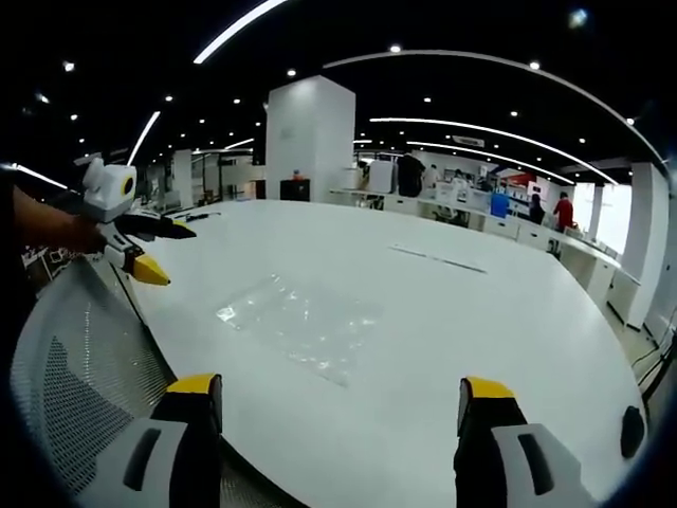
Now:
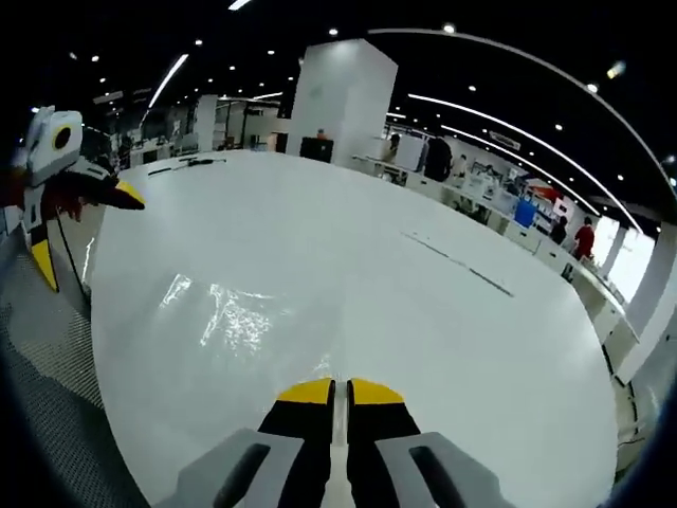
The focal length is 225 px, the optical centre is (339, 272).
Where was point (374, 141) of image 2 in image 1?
[347, 172]
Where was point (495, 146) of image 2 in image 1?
[461, 149]
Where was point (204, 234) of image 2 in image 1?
[233, 271]
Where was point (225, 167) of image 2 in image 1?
[221, 219]
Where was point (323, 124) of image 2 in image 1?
[297, 164]
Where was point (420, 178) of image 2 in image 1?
[396, 198]
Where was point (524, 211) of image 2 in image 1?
[498, 203]
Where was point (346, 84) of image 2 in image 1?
[311, 122]
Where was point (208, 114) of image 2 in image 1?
[185, 170]
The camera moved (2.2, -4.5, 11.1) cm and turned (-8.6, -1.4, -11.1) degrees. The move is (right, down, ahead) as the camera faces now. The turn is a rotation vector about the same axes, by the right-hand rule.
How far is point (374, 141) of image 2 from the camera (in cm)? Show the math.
Same point in image 1: (347, 172)
Lens distortion: too large to triangulate
Depth ≈ 232.2 cm
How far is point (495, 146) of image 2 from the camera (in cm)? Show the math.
Same point in image 1: (461, 149)
Lens distortion: too large to triangulate
Depth ≈ 415.9 cm
